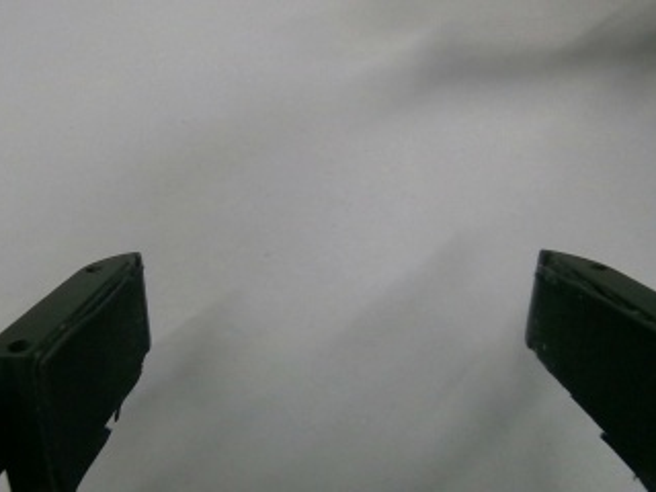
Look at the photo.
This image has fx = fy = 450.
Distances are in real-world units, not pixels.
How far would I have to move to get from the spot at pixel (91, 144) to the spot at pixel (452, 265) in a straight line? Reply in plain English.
The straight-line distance between the spot at pixel (91, 144) and the spot at pixel (452, 265) is 12.1 cm.
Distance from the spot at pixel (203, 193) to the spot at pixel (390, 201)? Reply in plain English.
The distance separating the spot at pixel (390, 201) and the spot at pixel (203, 193) is roughly 5.7 cm.
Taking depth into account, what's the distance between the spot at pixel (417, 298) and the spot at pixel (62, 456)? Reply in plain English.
The 3D distance between the spot at pixel (417, 298) and the spot at pixel (62, 456) comes to 9.0 cm.
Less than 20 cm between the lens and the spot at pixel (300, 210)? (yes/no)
Yes
